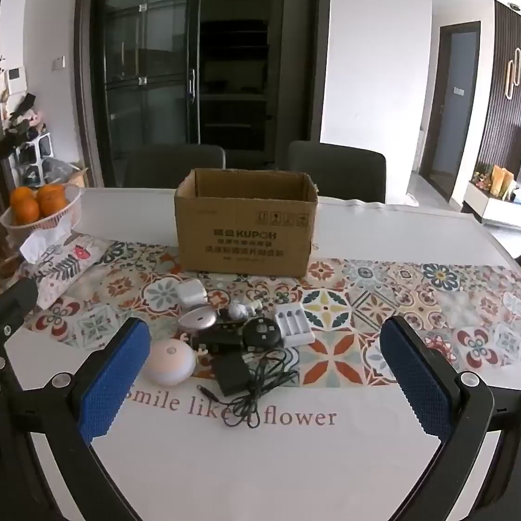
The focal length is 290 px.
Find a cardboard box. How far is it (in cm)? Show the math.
Position in the image: (240, 221)
Endpoints: (176, 217), (313, 225)
Size in the image = √((313 − 176)² + (225 − 217)²) = 137 px
Actual size ≈ 22.1 cm
Depth = focal length × actual size / size in the image = 290 × 22.1 / 137 = 46.8 cm
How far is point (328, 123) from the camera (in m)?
1.47
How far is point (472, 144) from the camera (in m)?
2.22
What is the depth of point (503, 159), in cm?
206.9
